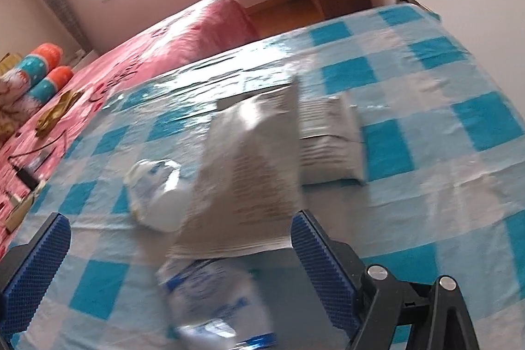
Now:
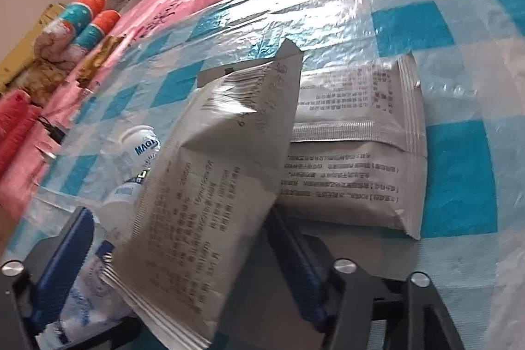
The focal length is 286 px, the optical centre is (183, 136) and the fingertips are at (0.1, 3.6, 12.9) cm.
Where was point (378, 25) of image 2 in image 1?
[325, 75]
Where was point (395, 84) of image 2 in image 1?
[339, 107]
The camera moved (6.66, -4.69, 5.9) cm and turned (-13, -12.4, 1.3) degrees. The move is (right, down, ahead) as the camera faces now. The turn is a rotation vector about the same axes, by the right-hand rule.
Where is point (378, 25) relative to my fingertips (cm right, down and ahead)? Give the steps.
Same point in image 1: (325, 75)
Lens distortion: too large to triangulate
Estimated depth ≈ 15.6 cm
Right of the camera ≈ 13.8 cm
Down from the camera ≈ -7.9 cm
Offset = (right, down, depth) − fingertips = (13.8, -7.9, 15.6) − (0.1, 3.6, 12.9) = (13.7, -11.5, 2.7) cm
Between the fingers? no
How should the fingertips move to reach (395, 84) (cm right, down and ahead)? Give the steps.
Same point in image 1: (339, 107)
Lens distortion: significant, but it mostly cancels in the depth
With the camera's turn undone = (339, 107) rotated by (13, 12.4, -1.3) degrees = (443, 22)
Shift in y = 22 − 84 = -62 px
Pixels from centre = 22 − 136 = -114 px
Depth = (focal length × move down − pixels from centre × move ahead) ÷ shift = (286 × (-4.69) − (-114) × 5.9) ÷ (-62) = (-1341.34 − (-672.6)) ÷ (-62) = -668.74 ÷ (-62) = 10.8 cm
Right of the camera ≈ 10.3 cm
Down from the camera ≈ -2.5 cm
Offset = (right, down, depth) − fingertips = (10.3, -2.5, 10.8) − (0.1, 3.6, 12.9) = (10.2, -6.1, -2.1) cm
Between the fingers? no
